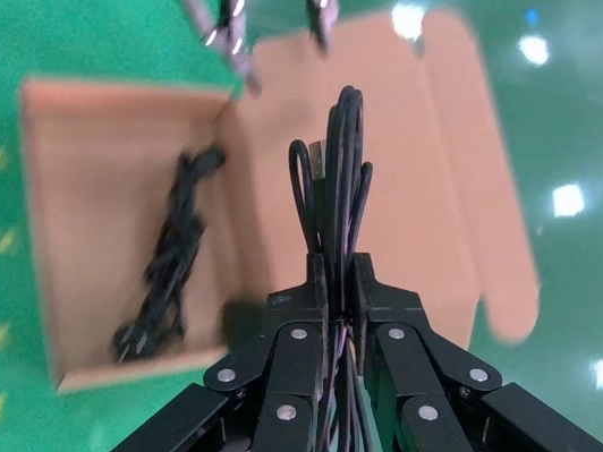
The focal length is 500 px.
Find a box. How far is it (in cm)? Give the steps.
Position in the image: (108, 131)
Endpoints: (31, 223), (509, 169)
Size in pixels = sqrt((509 - 31)^2 + (223 - 169)^2) = 481 px
Actual size ≈ 41.1 cm
Distance from the camera = focal length * actual size / size in pixels = 500 * 41.1 / 481 = 42.7 cm
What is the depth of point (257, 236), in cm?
46.5
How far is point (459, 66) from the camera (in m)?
0.437
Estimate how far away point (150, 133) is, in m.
0.481
